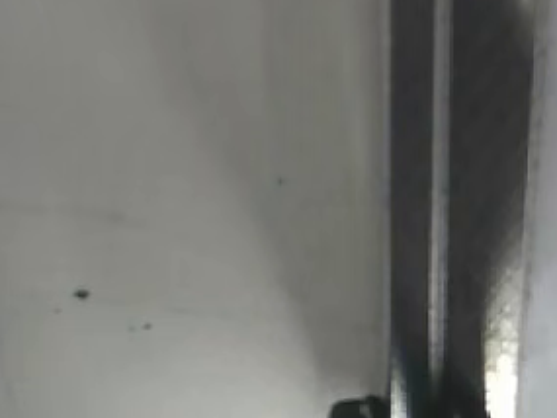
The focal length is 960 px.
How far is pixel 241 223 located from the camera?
0.360ft

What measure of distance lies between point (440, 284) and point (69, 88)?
46 millimetres

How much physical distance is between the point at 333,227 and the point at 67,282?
3.2 cm

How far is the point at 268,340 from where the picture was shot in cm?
11.6

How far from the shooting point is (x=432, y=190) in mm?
105

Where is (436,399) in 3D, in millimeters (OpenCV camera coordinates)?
(20, 24, 117)

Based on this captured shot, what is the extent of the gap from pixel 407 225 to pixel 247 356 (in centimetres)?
2.7

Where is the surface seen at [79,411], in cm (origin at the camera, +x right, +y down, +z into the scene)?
(-2.5, 2.5, 12.4)

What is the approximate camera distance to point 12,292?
0.384 feet

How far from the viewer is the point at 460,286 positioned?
0.359ft

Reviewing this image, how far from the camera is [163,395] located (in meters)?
0.121

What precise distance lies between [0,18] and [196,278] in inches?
1.39

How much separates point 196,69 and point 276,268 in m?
0.025

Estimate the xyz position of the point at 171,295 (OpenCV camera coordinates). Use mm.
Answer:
(-13, 10, 115)

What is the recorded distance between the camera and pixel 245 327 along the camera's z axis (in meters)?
0.116

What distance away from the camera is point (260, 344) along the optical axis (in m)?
0.117

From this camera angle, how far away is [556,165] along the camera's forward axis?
0.336 ft
